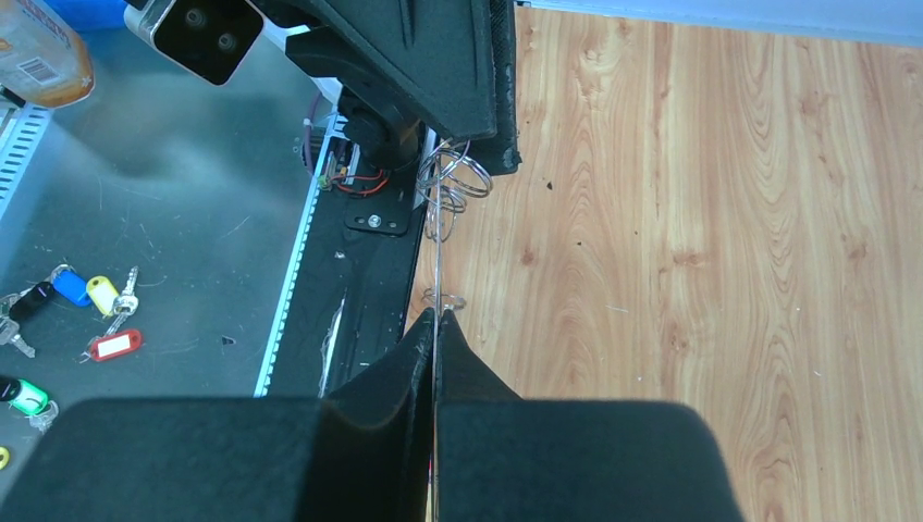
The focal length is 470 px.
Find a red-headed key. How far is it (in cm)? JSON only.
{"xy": [117, 345], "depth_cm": 46.6}
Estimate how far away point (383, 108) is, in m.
0.394
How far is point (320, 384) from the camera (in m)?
0.453
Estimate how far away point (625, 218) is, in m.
0.509
